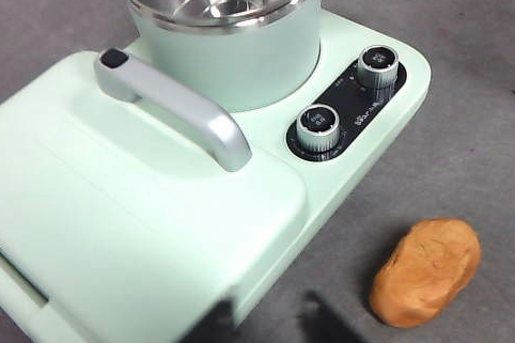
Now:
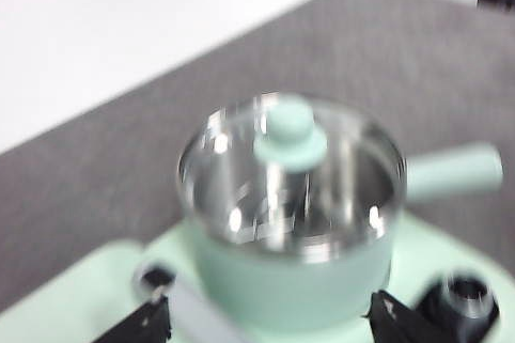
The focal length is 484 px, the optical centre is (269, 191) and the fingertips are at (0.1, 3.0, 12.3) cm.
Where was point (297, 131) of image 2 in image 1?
out of view
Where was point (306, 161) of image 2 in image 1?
out of view
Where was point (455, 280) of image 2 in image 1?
[369, 53]
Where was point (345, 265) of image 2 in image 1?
[270, 28]
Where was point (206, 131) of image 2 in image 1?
out of view
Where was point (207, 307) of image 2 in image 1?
[159, 73]
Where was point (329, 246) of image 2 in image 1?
[257, 15]
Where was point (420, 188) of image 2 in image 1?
out of view
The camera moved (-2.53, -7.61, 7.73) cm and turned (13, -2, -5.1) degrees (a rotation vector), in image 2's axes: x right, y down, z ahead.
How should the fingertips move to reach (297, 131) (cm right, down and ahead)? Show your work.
In image 1: out of view, so can't triangulate
Estimated depth ≈ 31.1 cm
Right of the camera = (x - centre x) · depth / focal length = (297 - 269) · 31.1 / 484 = 1.8 cm
Down from the camera = (y - centre y) · depth / focal length = (131 - 191) · 31.1 / 484 = -3.9 cm
Offset = (right, down, depth) - fingertips = (1.8, -3.9, 31.1) - (0.1, 3.0, 12.3) = (1.7, -6.9, 18.8) cm
Between the fingers? no
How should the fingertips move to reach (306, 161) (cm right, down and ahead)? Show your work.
In image 1: out of view, so can't triangulate
Estimated depth ≈ 31.2 cm
Right of the camera = (x - centre x) · depth / focal length = (306 - 269) · 31.2 / 484 = 2.4 cm
Down from the camera = (y - centre y) · depth / focal length = (161 - 191) · 31.2 / 484 = -1.9 cm
Offset = (right, down, depth) - fingertips = (2.4, -1.9, 31.2) - (0.1, 3.0, 12.3) = (2.3, -4.9, 18.9) cm
Between the fingers? no
